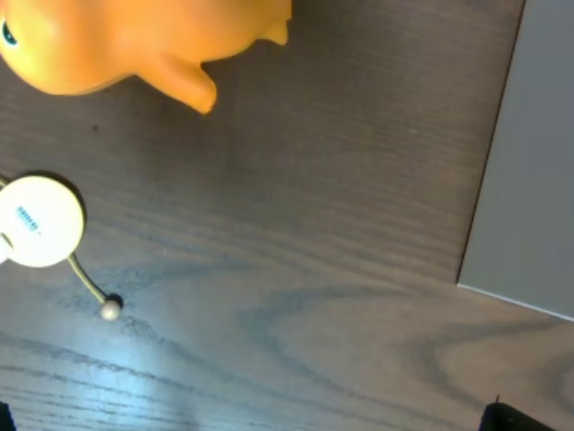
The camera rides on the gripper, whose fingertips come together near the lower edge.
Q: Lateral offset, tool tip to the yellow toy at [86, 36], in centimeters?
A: 6.6 cm to the left
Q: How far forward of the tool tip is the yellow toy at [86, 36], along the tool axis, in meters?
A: around 0.163 m
